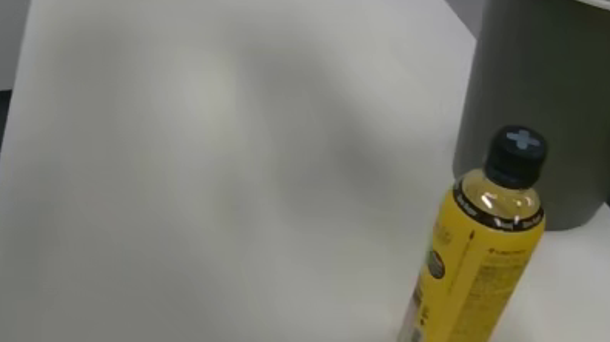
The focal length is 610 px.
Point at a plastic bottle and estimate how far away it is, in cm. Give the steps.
Location: (473, 284)
Edges: (434, 234), (519, 277)
Apparent span = sqrt((519 - 434)**2 + (277 - 234)**2) = 95 px
Real span ~ 5.7 cm
Depth = focal length * real span / apparent span = 610 * 5.7 / 95 = 36.6 cm
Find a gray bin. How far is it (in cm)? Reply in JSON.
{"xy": [589, 67], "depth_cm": 44.8}
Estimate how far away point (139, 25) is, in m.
0.80
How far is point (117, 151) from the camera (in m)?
0.62
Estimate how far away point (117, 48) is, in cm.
75.6
